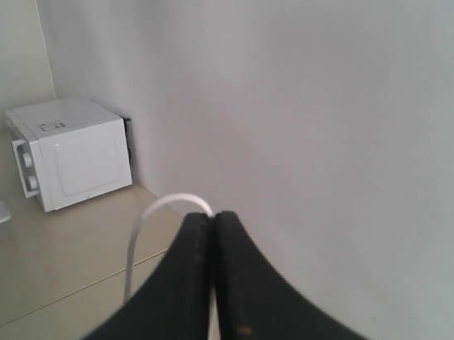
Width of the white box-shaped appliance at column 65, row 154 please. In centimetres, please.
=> 35.1cm
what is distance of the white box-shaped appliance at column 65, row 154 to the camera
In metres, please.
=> 1.264m
